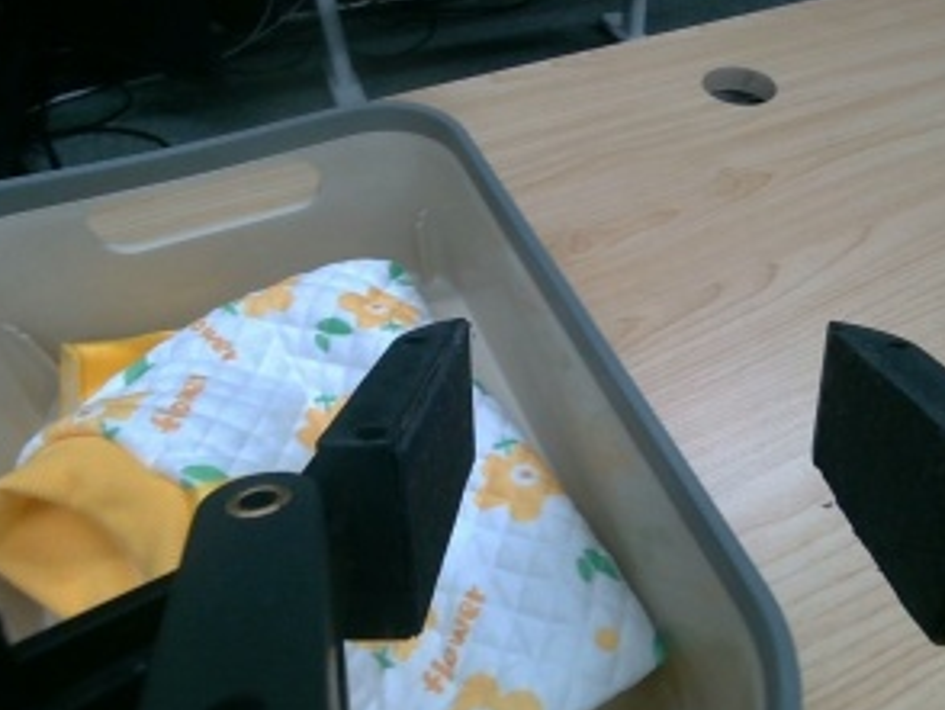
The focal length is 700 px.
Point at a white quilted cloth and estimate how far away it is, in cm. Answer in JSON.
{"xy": [535, 647], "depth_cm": 19.5}
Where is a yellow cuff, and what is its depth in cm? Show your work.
Pixel: (85, 518)
Endpoints: (35, 595), (130, 458)
Size in the image = sqrt((130 - 35)^2 + (595 - 458)^2) = 167 px
Physical size ≈ 5.1 cm
Distance from the camera = focal length * physical size / size in the image = 700 * 5.1 / 167 = 21.4 cm
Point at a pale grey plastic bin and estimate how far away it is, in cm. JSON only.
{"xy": [98, 252], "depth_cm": 25.7}
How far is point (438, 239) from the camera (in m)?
0.312
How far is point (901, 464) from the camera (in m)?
0.081
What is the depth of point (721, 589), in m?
0.160
